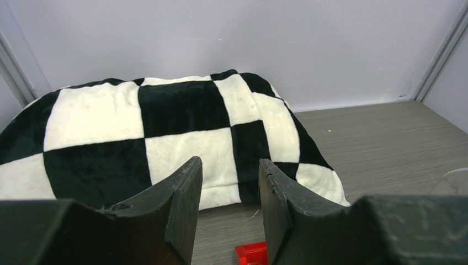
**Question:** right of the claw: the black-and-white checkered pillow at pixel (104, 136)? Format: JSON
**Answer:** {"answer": false}

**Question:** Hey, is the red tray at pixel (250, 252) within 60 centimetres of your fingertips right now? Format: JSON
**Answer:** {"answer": true}

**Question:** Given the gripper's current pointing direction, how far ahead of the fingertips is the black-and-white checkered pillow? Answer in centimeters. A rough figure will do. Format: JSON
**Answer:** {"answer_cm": 16}

